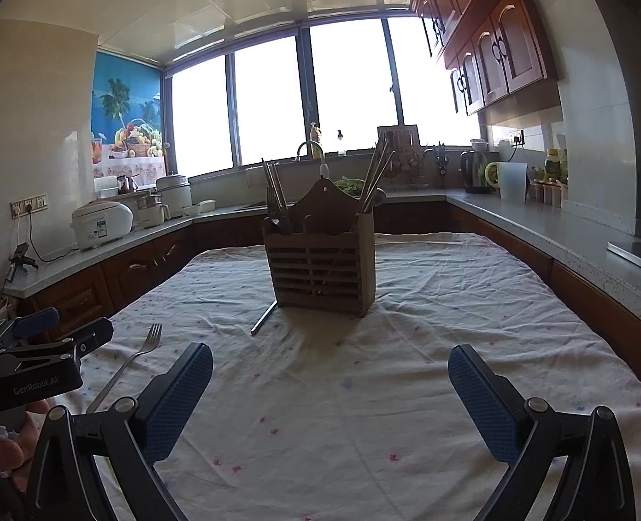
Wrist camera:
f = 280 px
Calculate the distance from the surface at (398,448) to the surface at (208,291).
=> About 46.5 cm
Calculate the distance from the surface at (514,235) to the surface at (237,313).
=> About 65.5 cm
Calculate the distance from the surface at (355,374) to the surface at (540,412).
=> About 22.6 cm
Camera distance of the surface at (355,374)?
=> About 26.7 cm
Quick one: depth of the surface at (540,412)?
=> About 5.4 cm
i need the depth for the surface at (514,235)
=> About 59.3 cm
